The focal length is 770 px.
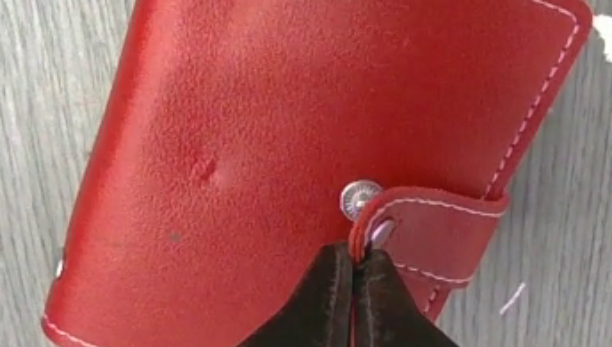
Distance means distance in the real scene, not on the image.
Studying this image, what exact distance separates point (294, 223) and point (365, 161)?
1.9 centimetres

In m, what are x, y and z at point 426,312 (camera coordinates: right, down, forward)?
(0.025, 0.029, 0.158)

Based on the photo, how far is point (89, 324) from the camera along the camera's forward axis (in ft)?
0.52

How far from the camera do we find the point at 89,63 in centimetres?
16.0

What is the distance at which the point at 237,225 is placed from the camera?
0.493ft

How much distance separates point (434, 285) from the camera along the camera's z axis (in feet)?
0.51

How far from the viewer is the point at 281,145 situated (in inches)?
5.69

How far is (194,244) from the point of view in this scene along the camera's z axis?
5.99 inches

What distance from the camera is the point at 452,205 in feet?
0.48

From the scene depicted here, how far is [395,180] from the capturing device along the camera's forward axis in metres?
0.15

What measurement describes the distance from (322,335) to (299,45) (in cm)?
6.0

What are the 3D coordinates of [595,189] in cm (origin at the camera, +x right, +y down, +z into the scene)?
(6.5, 0.4, 16.7)

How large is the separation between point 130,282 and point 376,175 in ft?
0.17

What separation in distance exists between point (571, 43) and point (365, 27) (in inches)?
1.49

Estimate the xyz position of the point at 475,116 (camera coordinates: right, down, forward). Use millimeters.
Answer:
(32, -11, 141)

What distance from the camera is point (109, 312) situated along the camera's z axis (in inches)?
6.21

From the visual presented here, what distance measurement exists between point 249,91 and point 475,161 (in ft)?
0.15

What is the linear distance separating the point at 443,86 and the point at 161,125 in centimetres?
5.3
